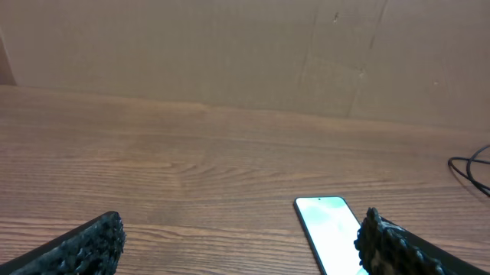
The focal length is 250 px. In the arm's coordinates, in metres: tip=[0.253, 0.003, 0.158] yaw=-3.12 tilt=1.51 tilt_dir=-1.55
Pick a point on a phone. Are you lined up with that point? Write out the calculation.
Phone: pixel (331, 225)
Spot straight below the gripper: below the picture
Offset right in the picture ≈ 0.129 m
Offset up in the picture ≈ 0.152 m
Picture right, in the arm's axes = (cos(yaw), sin(yaw)) = (cos(-3.12), sin(-3.12)) = (-1.000, -0.022)
Picture up, in the arm's axes = (-sin(yaw), cos(yaw)) = (0.022, -1.000)
Move = offset right * picture right + offset up * picture up = 0.129 * (-1.000, -0.022) + 0.152 * (0.022, -1.000) = (-0.126, -0.155) m
Target = tip + move = (0.253, 0.003) + (-0.126, -0.155) = (0.127, -0.152) m
Length of the move = sqrt((-0.126)^2 + (-0.155)^2) = 0.200 m
Lined up (within 0.02 m)? 0.200 >= 0.02, so no
